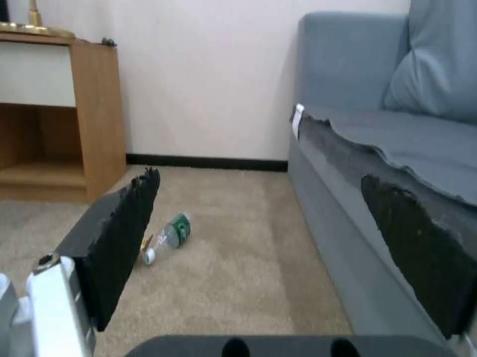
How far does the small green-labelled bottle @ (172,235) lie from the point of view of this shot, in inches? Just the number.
28
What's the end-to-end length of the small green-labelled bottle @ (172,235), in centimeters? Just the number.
16
